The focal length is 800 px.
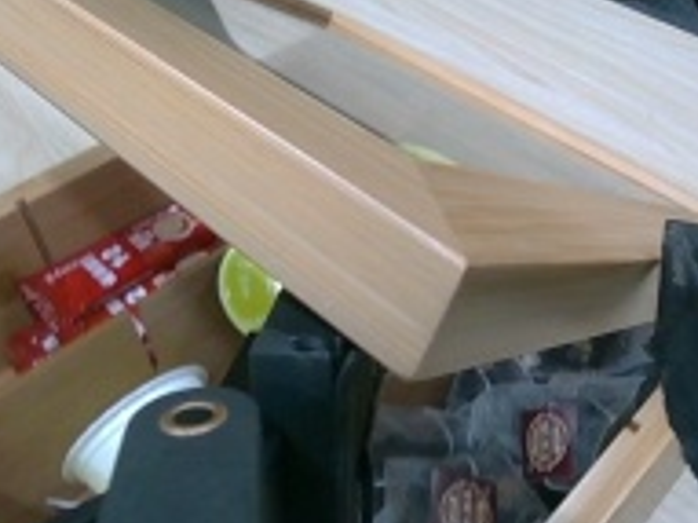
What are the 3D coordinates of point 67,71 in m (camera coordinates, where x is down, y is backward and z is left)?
(-0.023, -0.098, 0.033)

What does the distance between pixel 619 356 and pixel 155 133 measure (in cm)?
20.3

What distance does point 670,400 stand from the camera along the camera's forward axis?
91mm

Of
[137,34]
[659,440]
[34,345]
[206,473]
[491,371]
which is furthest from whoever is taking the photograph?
[34,345]

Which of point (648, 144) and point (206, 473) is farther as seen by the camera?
point (648, 144)

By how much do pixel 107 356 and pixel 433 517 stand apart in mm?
115

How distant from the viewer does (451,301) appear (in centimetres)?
6.9

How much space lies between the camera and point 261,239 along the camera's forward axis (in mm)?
82

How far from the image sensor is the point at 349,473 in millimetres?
77

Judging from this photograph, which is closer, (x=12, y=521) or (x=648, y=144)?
(x=12, y=521)

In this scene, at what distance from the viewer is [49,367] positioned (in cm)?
24.5

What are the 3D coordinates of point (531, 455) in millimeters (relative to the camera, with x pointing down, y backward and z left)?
(56, -225, -53)

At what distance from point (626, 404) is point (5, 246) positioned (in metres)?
0.220

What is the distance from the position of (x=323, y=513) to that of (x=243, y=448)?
15 mm

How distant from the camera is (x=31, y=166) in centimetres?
42.7

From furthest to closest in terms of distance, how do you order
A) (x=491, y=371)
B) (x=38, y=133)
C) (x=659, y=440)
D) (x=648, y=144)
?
(x=38, y=133) → (x=648, y=144) → (x=491, y=371) → (x=659, y=440)

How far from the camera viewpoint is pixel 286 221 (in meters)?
0.079

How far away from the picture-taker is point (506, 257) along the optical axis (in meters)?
0.073

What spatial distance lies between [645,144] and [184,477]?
398 millimetres

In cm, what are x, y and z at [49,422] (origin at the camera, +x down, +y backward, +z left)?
(4.9, -25.7, 9.0)

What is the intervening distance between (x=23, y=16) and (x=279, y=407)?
0.200 feet

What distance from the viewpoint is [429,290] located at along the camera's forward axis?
0.229ft

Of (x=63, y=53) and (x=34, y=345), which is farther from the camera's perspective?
(x=34, y=345)
